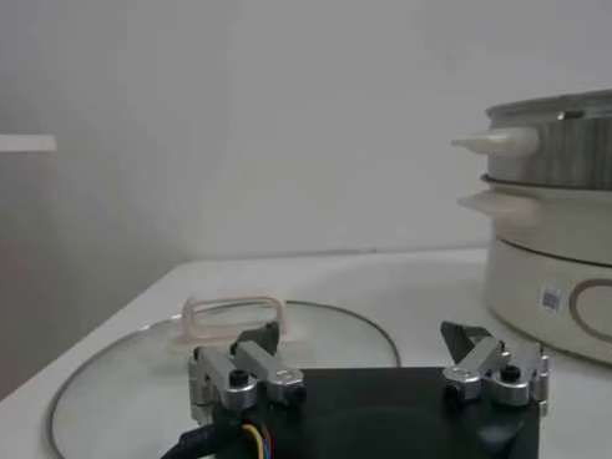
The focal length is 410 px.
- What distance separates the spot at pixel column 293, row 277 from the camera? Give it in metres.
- Around 0.613 metres.
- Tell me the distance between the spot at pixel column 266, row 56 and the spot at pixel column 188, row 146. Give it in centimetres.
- About 19.0 centimetres, straight-line.
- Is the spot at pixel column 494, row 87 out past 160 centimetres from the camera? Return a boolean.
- False
